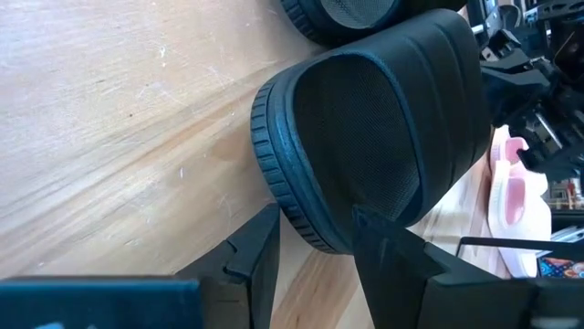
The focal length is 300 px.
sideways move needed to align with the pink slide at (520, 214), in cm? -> right: 31.3 cm
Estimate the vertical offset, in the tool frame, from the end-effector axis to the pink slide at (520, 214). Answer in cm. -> down: 15.1 cm
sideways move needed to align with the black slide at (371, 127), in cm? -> right: 2.7 cm
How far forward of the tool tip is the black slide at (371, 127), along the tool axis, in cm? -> around 4.3 cm
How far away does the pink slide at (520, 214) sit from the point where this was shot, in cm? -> around 41.9 cm
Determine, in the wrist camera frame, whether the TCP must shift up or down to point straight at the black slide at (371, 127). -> up
